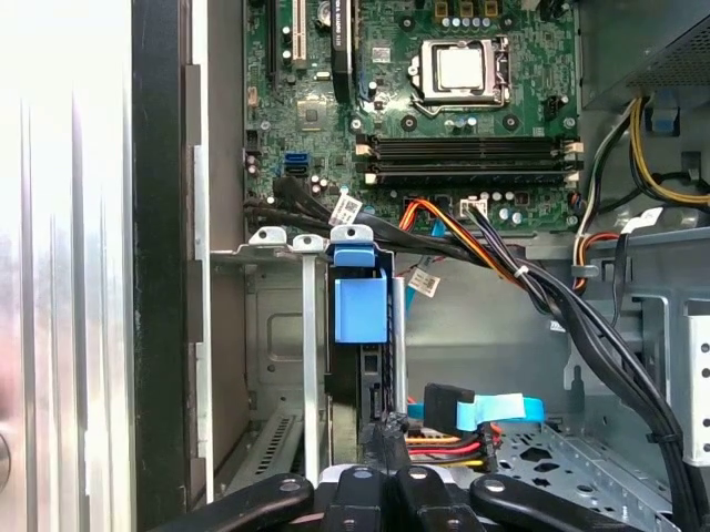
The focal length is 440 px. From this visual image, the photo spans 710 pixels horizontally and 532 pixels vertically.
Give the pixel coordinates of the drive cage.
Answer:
(277, 238)

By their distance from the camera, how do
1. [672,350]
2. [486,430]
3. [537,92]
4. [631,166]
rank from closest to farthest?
[486,430]
[672,350]
[631,166]
[537,92]

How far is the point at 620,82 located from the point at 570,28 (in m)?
0.068

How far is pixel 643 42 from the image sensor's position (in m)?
0.259

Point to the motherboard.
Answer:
(444, 122)

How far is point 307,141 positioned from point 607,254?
0.217m

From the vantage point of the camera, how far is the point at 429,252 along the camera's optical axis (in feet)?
0.882

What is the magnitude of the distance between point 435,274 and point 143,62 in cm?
23.8

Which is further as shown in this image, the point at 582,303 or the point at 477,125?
the point at 477,125

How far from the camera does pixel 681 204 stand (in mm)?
285

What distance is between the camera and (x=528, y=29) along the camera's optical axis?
322mm

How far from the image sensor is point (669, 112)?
33.1cm

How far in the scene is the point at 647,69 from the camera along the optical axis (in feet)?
0.874

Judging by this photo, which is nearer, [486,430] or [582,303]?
[486,430]

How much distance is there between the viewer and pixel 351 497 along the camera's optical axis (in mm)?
102

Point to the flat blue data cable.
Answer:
(494, 408)

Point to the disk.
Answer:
(362, 382)

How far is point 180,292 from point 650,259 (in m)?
0.245

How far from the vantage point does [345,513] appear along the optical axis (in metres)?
0.093

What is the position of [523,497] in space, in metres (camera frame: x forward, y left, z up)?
(0.104, -0.040, -0.054)

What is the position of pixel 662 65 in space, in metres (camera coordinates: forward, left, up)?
(0.264, -0.187, 0.125)
